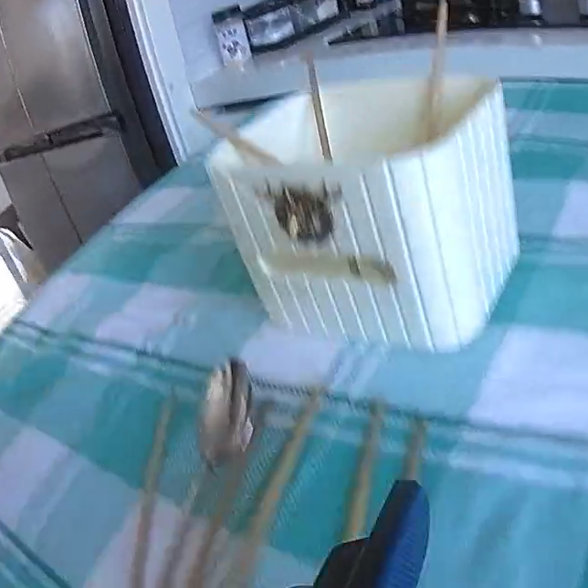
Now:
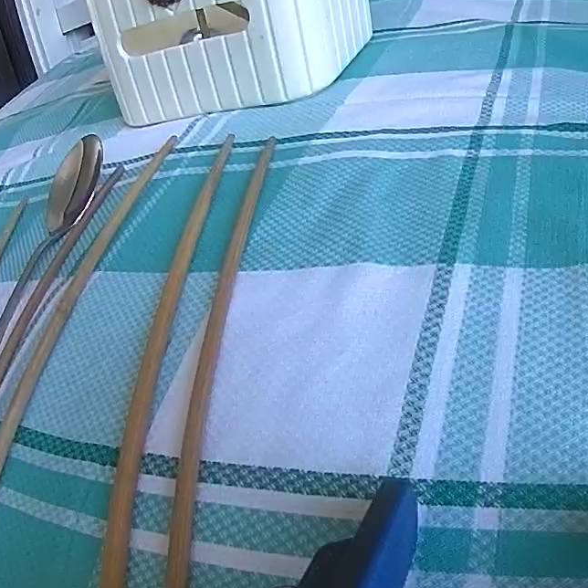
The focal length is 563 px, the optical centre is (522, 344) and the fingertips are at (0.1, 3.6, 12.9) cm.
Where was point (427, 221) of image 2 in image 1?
[563, 578]
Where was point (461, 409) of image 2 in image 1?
out of view
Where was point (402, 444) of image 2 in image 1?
out of view
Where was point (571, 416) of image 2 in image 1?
out of view
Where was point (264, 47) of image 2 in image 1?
[411, 302]
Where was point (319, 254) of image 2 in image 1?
out of view
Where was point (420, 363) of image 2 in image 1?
out of view
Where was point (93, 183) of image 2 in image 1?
[245, 415]
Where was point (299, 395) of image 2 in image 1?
out of view
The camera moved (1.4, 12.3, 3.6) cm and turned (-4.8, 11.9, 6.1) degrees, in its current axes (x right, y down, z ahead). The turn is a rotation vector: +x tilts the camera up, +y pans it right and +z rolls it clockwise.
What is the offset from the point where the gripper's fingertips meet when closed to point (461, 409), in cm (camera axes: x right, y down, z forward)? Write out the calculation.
Match in image 1: out of view, so can't triangulate
Estimated depth ~ 14.4 cm
Right of the camera = (x - centre x) * depth / focal length = (461 - 522) * 14.4 / 563 = -1.6 cm
Down from the camera = (y - centre y) * depth / focal length = (409 - 344) * 14.4 / 563 = 1.7 cm
Offset = (right, down, depth) - fingertips = (-1.6, 1.7, 14.4) - (0.1, 3.6, 12.9) = (-1.7, -1.9, 1.5) cm
Would the fingertips close on that exact spot? no
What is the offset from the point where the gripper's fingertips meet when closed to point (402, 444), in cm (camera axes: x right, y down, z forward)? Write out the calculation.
Match in image 1: out of view, so can't triangulate
Estimated depth ~ 13.7 cm
Right of the camera = (x - centre x) * depth / focal length = (402 - 522) * 13.7 / 563 = -2.9 cm
Down from the camera = (y - centre y) * depth / focal length = (444 - 344) * 13.7 / 563 = 2.4 cm
Offset = (right, down, depth) - fingertips = (-2.9, 2.4, 13.7) - (0.1, 3.6, 12.9) = (-3.0, -1.2, 0.8) cm
Would the fingertips close on that exact spot? maybe
